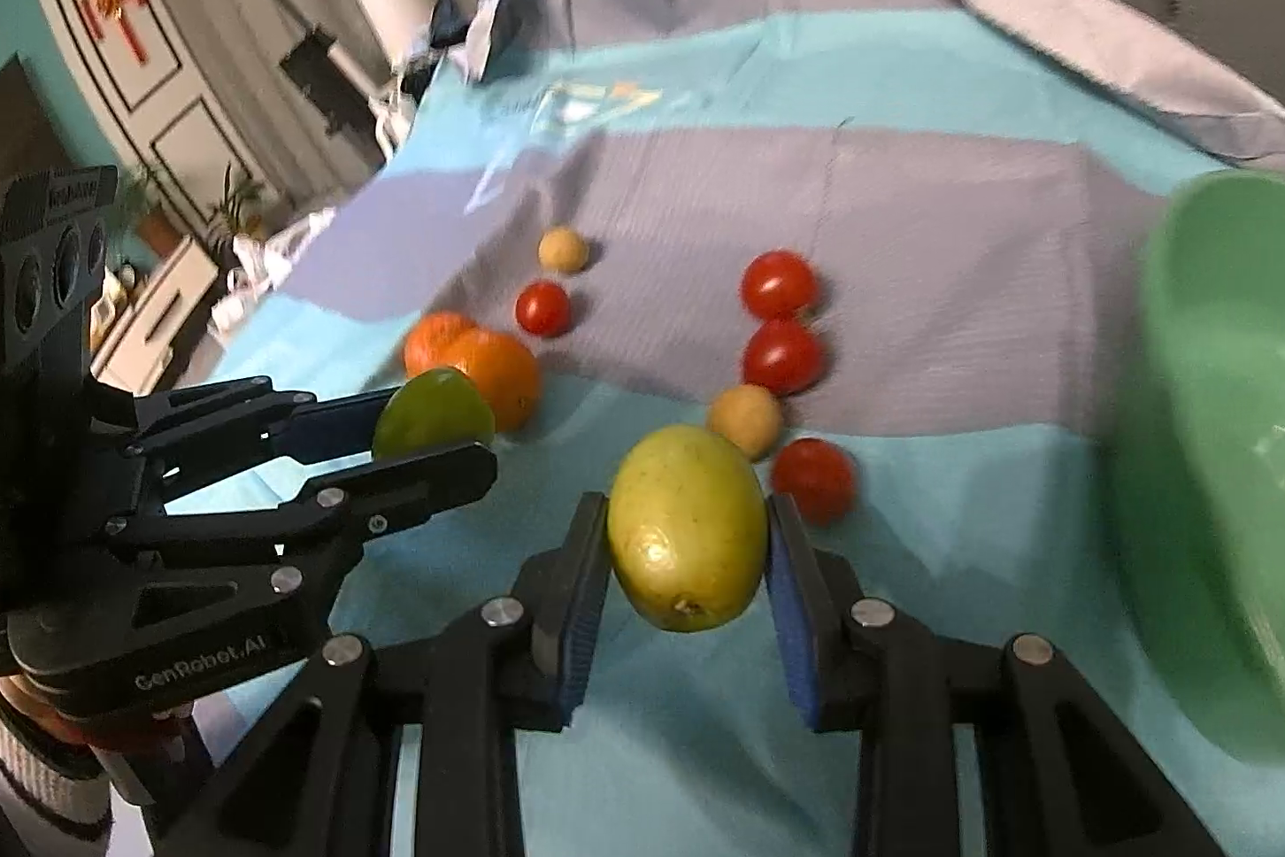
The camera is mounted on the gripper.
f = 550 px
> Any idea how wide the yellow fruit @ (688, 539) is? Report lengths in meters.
0.032 meters
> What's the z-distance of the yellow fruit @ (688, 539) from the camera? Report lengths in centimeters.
9.5 centimeters
